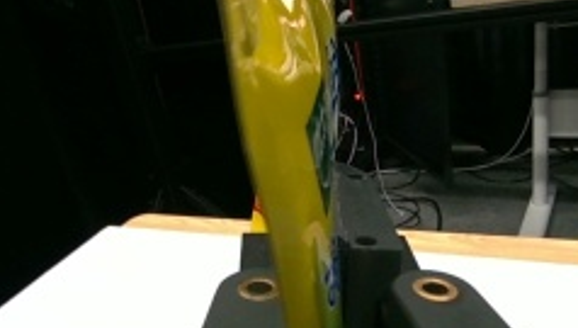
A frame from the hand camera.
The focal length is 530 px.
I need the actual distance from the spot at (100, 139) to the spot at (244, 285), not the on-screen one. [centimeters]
It's about 145.2 cm.
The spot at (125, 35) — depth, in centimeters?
The camera is 143.6 cm from the spot at (125, 35).
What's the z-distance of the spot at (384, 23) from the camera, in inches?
It's about 45.2 in away.
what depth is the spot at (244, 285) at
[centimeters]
Depth: 7.6 cm.
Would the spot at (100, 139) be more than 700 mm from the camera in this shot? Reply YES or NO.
YES
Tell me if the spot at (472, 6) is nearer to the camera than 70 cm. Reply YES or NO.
NO
